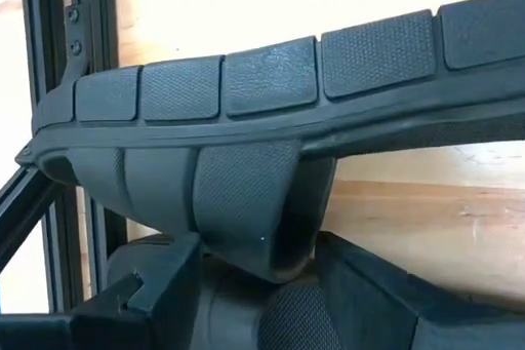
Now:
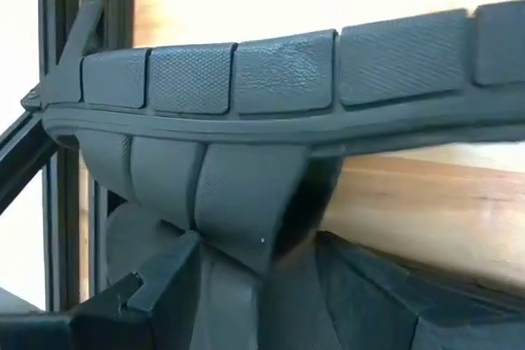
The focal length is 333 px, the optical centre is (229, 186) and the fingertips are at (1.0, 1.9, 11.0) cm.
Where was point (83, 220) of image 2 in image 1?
[84, 264]
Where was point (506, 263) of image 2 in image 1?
[500, 277]
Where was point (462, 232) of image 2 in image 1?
[454, 250]
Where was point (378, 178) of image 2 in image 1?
[367, 203]
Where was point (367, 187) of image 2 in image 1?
[357, 213]
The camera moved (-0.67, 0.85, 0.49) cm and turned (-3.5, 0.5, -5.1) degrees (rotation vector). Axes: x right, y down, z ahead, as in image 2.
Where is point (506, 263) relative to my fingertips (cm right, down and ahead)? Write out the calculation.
Same point in image 1: (500, 277)
Lens distortion: small
Corrected for the turn = (500, 277) rotated by (3.5, -0.5, 5.1) degrees = (483, 278)
Disparity in x = 483 − 506 = -23 px
Pixels from centre = 483 − 229 = 254 px
Depth = (focal length × move right − pixels from centre × move ahead) ÷ disparity = (333 × (-0.67) − 254 × 0.49) ÷ (-23) = (-223.11 − 124.46) ÷ (-23) = -347.57 ÷ (-23) = 15.1 cm
Right of the camera = (x − centre x) × depth ÷ focal length = (506 − 229) × 15.1 ÷ 333 = 12.6 cm
Down from the camera = (y − centre y) × depth ÷ focal length = (263 − 186) × 15.1 ÷ 333 = 3.5 cm
Offset = (right, down, depth) − fingertips = (12.6, 3.5, 15.1) − (1.0, 1.9, 11.0) = (11.6, 1.6, 4.1) cm
Between the fingers? no
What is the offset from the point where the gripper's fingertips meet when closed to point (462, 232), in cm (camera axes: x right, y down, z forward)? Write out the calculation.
Same point in image 1: (454, 250)
Lens distortion: small
Corrected for the turn = (454, 250) rotated by (3.5, -0.5, 5.1) degrees = (442, 248)
Disparity in x = 442 − 462 = -20 px
Pixels from centre = 442 − 229 = 213 px
Depth = (focal length × move right − pixels from centre × move ahead) ÷ disparity = (333 × (-0.67) − 213 × 0.49) ÷ (-20) = (-223.11 − 104.37) ÷ (-20) = -327.48 ÷ (-20) = 16.4 cm
Right of the camera = (x − centre x) × depth ÷ focal length = (462 − 229) × 16.4 ÷ 333 = 11.5 cm
Down from the camera = (y − centre y) × depth ÷ focal length = (232 − 186) × 16.4 ÷ 333 = 2.3 cm
Offset = (right, down, depth) − fingertips = (11.5, 2.3, 16.4) − (1.0, 1.9, 11.0) = (10.5, 0.4, 5.4) cm
Between the fingers? no
